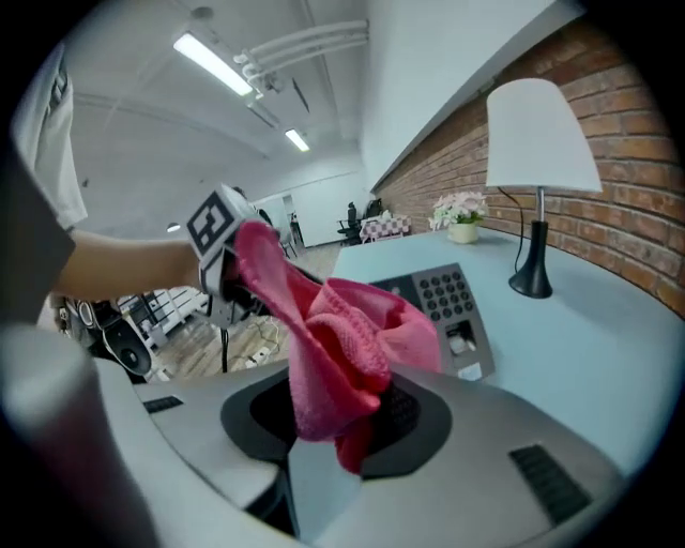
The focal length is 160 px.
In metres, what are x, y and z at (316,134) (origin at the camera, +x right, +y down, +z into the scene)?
(-0.615, -3.272, 3.101)

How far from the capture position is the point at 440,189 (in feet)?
3.335

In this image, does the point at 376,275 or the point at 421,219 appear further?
the point at 421,219

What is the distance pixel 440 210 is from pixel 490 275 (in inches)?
13.68

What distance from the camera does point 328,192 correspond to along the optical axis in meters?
4.103

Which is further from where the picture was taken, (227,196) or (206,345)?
(206,345)

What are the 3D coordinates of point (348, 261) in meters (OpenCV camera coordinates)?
(0.024, -0.041, 0.627)

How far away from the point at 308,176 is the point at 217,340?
426.8 centimetres

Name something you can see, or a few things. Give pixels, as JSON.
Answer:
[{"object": "pink cloth", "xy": [343, 343]}]

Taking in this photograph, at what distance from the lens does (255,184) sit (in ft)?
13.493

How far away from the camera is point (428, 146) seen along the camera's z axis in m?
0.957

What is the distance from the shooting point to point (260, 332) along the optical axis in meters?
1.606

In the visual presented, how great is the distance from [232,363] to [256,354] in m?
0.254

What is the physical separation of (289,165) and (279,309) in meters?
5.068

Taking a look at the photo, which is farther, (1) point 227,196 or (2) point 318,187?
(2) point 318,187

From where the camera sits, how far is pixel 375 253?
25.91 inches

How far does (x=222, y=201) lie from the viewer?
4.89 inches

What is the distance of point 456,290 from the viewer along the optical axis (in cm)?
14.9
